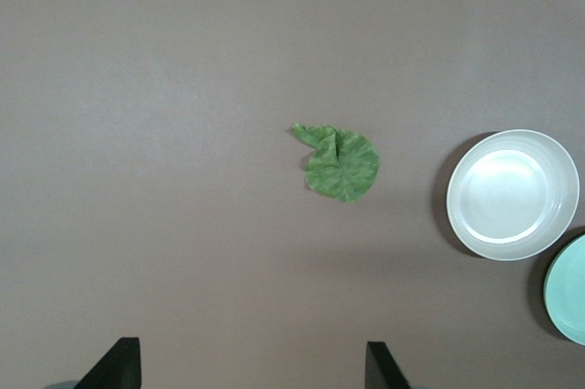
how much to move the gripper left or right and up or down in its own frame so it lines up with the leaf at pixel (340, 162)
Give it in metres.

right: 0.104 metres and up: 0.106 metres

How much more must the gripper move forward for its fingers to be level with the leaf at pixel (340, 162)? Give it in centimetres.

around 42.3 centimetres

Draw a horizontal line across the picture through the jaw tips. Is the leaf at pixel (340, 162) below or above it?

above

